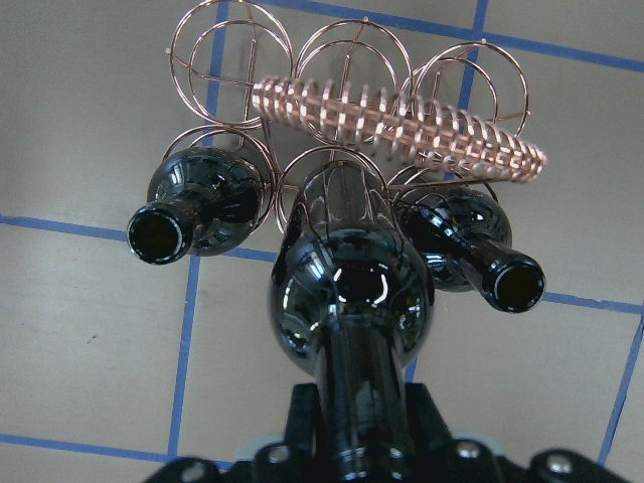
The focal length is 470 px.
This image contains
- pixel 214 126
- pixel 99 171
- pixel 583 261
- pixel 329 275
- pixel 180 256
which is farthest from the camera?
pixel 583 261

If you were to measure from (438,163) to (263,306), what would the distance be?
36.3cm

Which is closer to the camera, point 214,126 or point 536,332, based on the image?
point 214,126

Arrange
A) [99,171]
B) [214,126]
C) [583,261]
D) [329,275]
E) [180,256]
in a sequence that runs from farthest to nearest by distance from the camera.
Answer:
[583,261] → [99,171] → [214,126] → [180,256] → [329,275]

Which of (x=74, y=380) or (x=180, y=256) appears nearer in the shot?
(x=180, y=256)

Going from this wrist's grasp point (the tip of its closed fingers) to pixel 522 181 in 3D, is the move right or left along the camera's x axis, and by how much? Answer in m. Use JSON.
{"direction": "right", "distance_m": 0.052}

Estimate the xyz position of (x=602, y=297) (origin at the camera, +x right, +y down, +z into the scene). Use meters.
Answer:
(0.290, 0.063, 0.491)

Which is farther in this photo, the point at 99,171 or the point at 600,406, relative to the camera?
the point at 600,406

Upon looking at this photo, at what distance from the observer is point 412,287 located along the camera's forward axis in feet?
0.596

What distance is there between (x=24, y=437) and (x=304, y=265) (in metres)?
0.487

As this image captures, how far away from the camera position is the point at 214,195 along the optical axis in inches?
10.74

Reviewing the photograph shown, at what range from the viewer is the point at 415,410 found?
13.8cm

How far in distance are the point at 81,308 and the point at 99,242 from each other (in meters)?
0.073

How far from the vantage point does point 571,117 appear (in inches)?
17.95

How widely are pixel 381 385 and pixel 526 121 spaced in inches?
15.76

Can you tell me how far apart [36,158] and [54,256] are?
0.096m

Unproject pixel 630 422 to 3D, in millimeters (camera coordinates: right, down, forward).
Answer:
(340, 207, 519)

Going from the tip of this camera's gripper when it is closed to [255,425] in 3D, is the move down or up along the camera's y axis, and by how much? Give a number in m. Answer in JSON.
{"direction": "down", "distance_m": 0.142}

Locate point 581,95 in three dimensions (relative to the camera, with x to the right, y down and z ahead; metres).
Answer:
(0.247, -0.140, 0.453)

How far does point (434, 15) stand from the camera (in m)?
0.436

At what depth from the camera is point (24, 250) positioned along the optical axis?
0.460 metres

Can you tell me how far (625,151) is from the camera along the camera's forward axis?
1.522 ft

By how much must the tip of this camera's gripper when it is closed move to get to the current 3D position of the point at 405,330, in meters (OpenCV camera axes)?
(0.018, -0.025, 0.017)

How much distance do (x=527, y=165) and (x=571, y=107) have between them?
0.370 metres

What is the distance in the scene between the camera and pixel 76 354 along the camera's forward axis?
1.578 feet

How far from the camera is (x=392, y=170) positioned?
44.7 centimetres

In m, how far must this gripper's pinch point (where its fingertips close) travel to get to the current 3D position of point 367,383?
0.031
